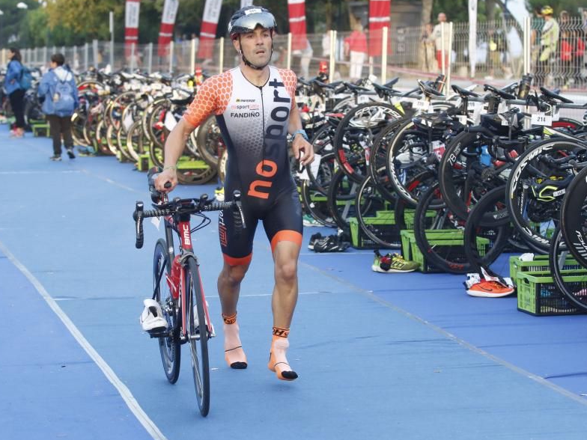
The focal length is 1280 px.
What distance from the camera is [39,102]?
93.5 feet

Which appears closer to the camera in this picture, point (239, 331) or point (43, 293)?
point (239, 331)

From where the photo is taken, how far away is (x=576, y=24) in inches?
544

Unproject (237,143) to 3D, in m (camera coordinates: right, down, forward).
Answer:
(-0.28, -0.39, 6.49)

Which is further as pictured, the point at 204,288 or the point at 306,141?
the point at 204,288

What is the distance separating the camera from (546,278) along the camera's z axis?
816cm

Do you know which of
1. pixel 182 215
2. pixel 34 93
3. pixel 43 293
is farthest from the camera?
pixel 34 93

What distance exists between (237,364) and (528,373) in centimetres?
152

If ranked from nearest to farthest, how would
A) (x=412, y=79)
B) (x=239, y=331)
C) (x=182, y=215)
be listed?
(x=182, y=215) → (x=239, y=331) → (x=412, y=79)

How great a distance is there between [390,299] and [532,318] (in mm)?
1107

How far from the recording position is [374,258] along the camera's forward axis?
1040cm

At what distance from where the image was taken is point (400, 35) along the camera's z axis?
20.8m

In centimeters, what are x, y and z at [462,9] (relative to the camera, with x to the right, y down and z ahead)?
(723, -903, 5514)

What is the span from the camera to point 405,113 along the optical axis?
11.4 meters

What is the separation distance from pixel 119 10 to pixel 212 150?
151ft

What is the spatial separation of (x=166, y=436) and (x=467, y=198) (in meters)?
4.39

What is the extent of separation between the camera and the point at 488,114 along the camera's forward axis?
369 inches

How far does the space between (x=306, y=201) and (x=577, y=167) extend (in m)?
4.55

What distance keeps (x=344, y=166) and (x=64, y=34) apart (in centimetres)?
6702

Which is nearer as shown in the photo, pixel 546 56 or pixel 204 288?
pixel 204 288

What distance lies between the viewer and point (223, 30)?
58.3 metres

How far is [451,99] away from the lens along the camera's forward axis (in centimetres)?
1124

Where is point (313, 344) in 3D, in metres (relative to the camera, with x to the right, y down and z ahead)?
(0.12, 0.72, 7.45)
